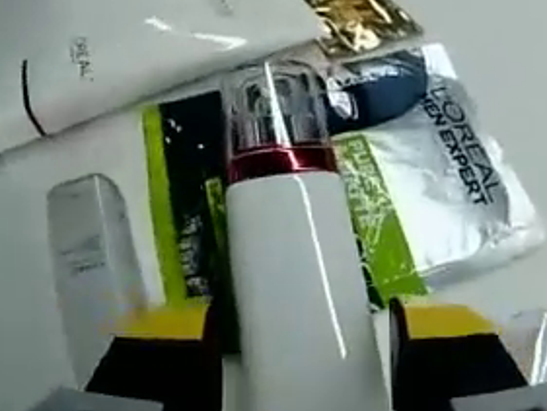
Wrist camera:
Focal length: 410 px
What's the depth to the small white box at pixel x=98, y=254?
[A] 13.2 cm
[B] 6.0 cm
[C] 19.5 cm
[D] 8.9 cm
[A] 13.2 cm
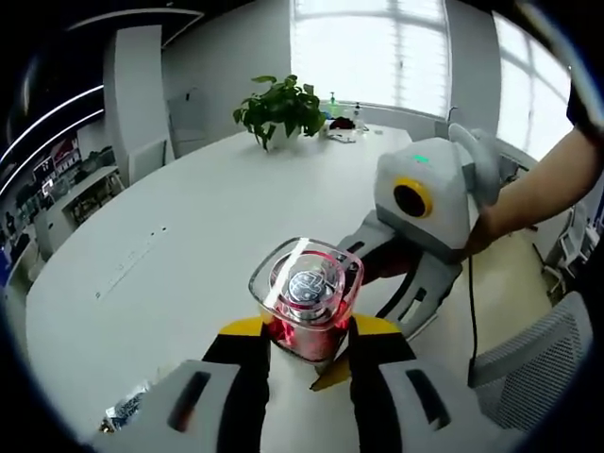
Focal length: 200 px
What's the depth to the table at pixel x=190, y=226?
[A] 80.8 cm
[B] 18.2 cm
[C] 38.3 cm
[C] 38.3 cm
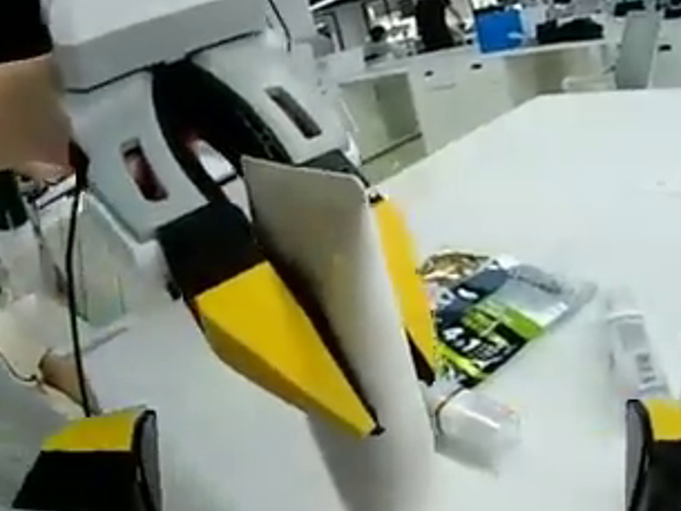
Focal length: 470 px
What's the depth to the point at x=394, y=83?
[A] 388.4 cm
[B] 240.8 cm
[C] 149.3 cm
[A] 388.4 cm
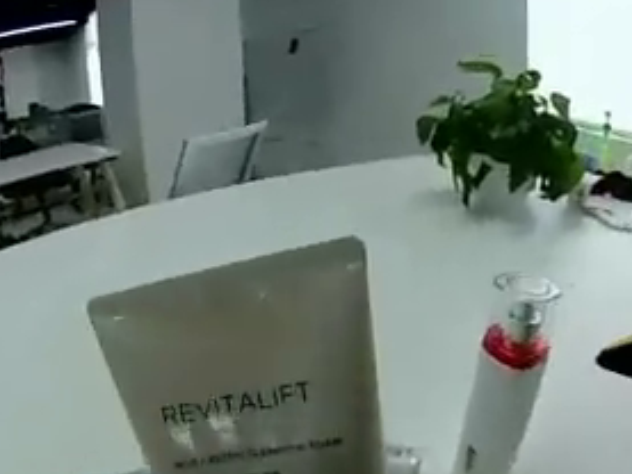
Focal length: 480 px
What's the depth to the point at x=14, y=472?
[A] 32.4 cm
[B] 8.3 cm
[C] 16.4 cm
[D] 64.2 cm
[A] 32.4 cm
